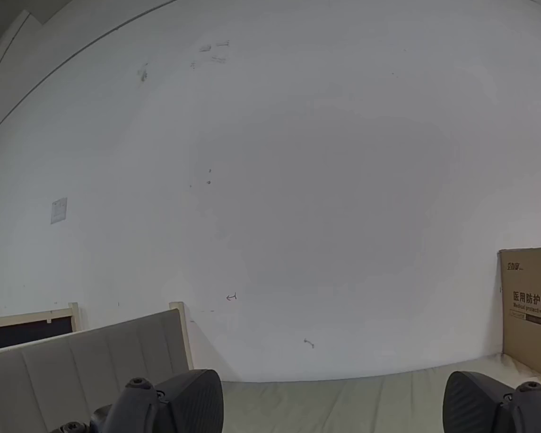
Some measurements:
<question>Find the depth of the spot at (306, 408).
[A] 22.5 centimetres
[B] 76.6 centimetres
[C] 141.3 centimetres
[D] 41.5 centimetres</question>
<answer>B</answer>
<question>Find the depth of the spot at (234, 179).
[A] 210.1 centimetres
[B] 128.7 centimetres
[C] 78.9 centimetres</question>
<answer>B</answer>
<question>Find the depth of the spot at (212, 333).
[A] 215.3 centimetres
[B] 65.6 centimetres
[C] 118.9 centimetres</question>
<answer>C</answer>
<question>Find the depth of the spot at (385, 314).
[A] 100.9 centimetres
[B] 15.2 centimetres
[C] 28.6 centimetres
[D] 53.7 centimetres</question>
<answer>A</answer>
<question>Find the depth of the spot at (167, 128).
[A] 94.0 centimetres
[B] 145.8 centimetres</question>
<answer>B</answer>
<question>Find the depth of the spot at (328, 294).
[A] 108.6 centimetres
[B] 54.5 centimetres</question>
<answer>A</answer>
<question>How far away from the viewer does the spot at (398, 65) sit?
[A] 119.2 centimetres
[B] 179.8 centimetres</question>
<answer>A</answer>
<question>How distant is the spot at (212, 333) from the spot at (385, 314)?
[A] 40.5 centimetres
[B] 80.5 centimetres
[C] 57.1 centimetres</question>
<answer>B</answer>
